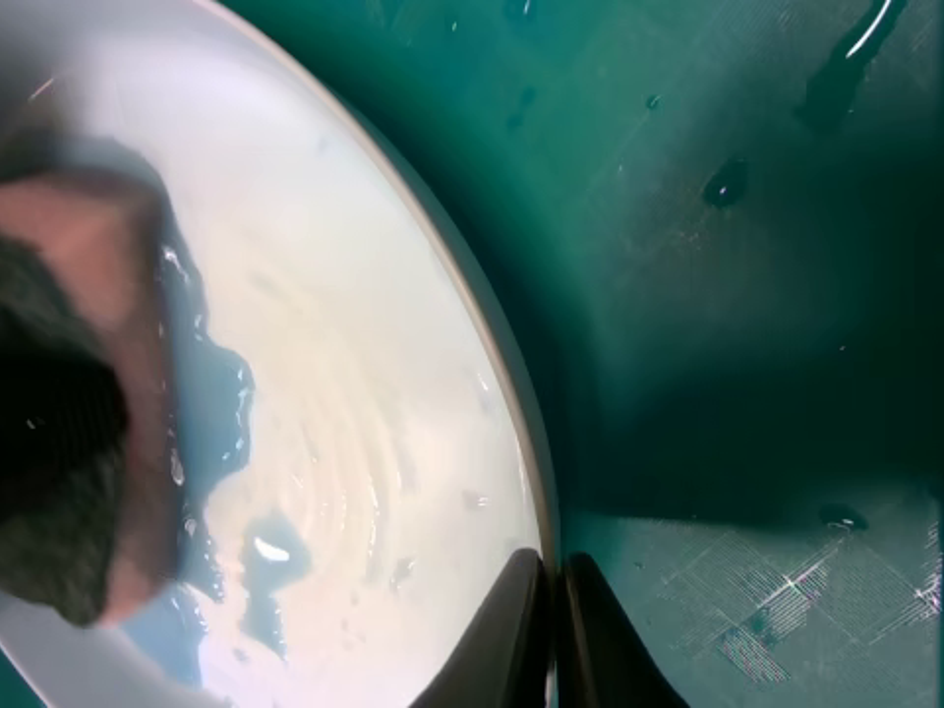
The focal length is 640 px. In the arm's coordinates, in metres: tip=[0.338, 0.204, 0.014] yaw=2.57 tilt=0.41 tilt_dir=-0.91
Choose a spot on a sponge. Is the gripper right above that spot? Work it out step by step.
Sponge: at (46, 492)
Going straight down, the gripper lands at: (586, 525)
Error right in the picture ≈ -0.109 m
Error up in the picture ≈ -0.006 m (as if seen from straight overhead; perspective puts the point's pixel above the landing spot)
Picture right, in the arm's axes = (cos(yaw), sin(yaw)) = (cos(2.57), sin(2.57)) = (-0.841, 0.541)
Picture up, in the arm's axes = (-sin(yaw), cos(yaw)) = (-0.541, -0.841)
Move = error right × picture right + error up × picture up = -0.109 × (-0.841, 0.541) + (-0.006) × (-0.541, -0.841) = (0.095, -0.054) m
Goal = tip + move = (0.338, 0.204) + (0.095, -0.054) = (0.433, 0.150) m
Length of the move = √(0.095² + (-0.054)²) = 0.109 m
Lined up (within 0.02 m)? 0.109 ≥ 0.02, so no
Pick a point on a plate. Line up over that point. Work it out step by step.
Plate: at (358, 413)
Going straight down, the gripper lands at: (586, 525)
Error right in the picture ≈ -0.046 m
Error up in the picture ≈ 0.014 m
Picture right, in the arm's axes = (cos(yaw), sin(yaw)) = (cos(2.57), sin(2.57)) = (-0.841, 0.541)
Picture up, in the arm's axes = (-sin(yaw), cos(yaw)) = (-0.541, -0.841)
Move = error right × picture right + error up × picture up = -0.046 × (-0.841, 0.541) + 0.014 × (-0.541, -0.841) = (0.031, -0.037) m
Goal = tip + move = (0.338, 0.204) + (0.031, -0.037) = (0.369, 0.167) m
Length of the move = √(0.031² + (-0.037)²) = 0.048 m
Lined up already (within 0.02 m)? 0.048 ≥ 0.02, so no
